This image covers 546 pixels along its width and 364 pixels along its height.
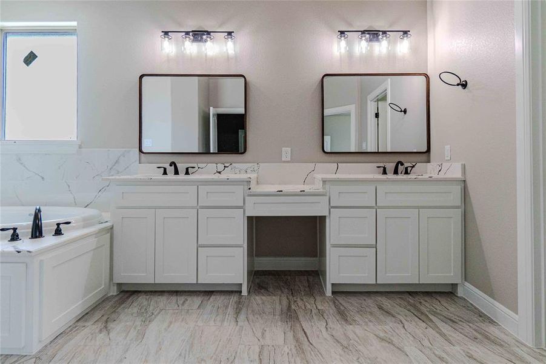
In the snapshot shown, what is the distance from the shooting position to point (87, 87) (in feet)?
9.48

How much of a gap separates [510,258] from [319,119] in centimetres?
174

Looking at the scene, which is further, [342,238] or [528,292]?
[342,238]

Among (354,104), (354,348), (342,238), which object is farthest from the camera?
(354,104)

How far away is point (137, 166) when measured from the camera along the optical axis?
9.46 feet

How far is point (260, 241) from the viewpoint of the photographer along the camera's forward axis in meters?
2.94

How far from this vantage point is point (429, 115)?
9.28ft

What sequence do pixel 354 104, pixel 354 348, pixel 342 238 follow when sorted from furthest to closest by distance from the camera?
1. pixel 354 104
2. pixel 342 238
3. pixel 354 348

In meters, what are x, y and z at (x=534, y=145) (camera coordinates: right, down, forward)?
(1.33, -0.18, 1.63)

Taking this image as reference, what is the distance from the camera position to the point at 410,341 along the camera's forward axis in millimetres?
1680

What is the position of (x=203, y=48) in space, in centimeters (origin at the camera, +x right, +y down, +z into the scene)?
(-63, -121, 289)

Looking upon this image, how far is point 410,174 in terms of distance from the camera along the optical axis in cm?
280

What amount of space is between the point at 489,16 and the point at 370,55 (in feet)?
3.33

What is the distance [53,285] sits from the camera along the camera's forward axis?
5.66 ft

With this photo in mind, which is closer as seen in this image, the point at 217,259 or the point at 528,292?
the point at 528,292

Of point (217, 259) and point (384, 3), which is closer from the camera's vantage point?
point (217, 259)

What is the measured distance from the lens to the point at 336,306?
2.13 m

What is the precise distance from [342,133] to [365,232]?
975 mm

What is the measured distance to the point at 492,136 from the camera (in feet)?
6.40

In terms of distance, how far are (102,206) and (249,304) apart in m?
1.66

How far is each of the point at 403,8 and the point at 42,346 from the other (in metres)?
3.59

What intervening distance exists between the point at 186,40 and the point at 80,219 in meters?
1.76

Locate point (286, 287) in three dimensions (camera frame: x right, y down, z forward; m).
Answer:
(0.11, 0.82, 2.48)
